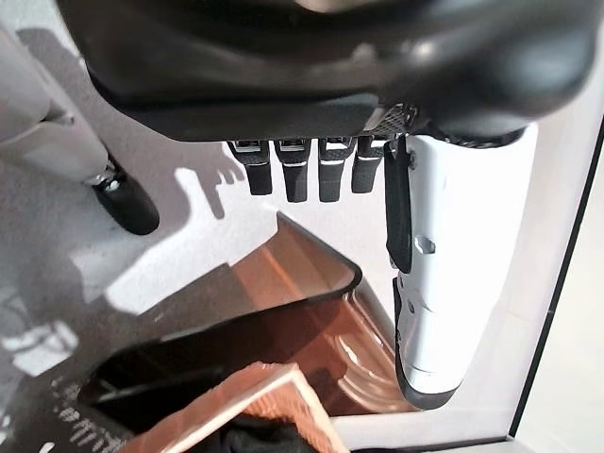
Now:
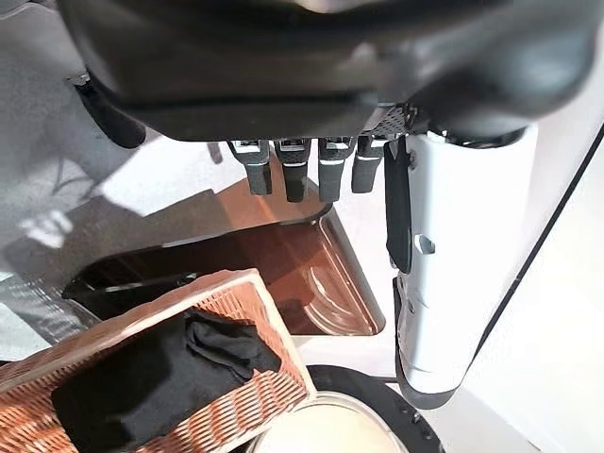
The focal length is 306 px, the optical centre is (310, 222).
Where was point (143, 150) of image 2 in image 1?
[158, 235]
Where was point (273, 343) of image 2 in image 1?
[316, 442]
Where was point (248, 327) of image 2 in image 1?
[287, 427]
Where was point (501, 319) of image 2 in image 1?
[540, 358]
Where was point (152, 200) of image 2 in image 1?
[167, 283]
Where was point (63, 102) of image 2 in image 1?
[79, 199]
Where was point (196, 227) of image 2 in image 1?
[214, 305]
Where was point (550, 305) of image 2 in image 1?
[589, 337]
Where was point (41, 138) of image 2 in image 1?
[57, 236]
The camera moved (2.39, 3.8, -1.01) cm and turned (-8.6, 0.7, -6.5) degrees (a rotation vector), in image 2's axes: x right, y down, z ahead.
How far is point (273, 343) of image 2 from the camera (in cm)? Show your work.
Match in image 1: (316, 442)
Lens distortion: small
Corrected for the turn = (316, 442) rotated by (8.6, -0.7, 6.5) degrees = (292, 378)
Disparity in y = 378 - 343 = 35 px
Pixels from centre = 378 - 222 = 156 px
Depth = (focal length * move down - pixels from centre * move ahead) / disparity = (306 * 3.8 - 156 * (-1.01)) / 35 = (1162.8 - (-157.56)) / 35 = 1320.36 / 35 = 37.7 cm
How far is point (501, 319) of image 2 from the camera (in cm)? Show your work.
Match in image 1: (540, 358)
Lens distortion: small
Corrected for the turn = (540, 358) rotated by (8.6, -0.7, 6.5) degrees = (508, 328)
Disparity in y = 328 - 319 = 9 px, too small to triangulate
Estimated depth ~ 135.9 cm
